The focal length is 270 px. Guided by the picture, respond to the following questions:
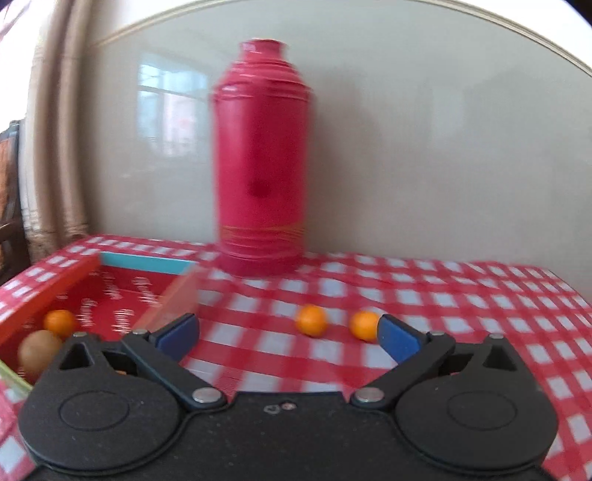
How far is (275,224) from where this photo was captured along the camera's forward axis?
0.378 m

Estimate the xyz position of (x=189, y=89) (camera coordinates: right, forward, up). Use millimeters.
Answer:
(-202, 461, 328)

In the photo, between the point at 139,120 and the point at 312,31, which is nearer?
the point at 312,31

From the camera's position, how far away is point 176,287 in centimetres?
26.2

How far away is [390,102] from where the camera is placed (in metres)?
0.408

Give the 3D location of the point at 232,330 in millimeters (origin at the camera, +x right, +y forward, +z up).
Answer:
(-62, 286, -85)

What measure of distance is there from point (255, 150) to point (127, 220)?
0.443 metres

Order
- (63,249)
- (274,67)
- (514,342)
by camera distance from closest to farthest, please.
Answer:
(514,342) → (274,67) → (63,249)

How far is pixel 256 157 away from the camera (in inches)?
12.95

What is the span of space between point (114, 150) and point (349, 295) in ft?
2.008

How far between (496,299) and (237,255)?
39.9 cm

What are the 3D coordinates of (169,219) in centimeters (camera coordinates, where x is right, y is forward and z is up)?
(-26.3, 56.3, 7.1)

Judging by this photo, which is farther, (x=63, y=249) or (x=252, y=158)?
(x=63, y=249)

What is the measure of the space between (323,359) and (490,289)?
31.3cm

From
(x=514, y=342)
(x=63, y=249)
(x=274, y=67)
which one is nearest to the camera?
(x=514, y=342)

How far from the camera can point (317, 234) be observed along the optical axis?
1.682 ft

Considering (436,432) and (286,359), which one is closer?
(436,432)

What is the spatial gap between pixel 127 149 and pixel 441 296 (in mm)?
688

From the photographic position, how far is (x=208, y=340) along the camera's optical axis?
26.8 cm

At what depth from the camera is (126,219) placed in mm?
587

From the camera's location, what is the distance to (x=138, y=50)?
1.450ft

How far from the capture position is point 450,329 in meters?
0.276

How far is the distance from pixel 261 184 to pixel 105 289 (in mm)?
270
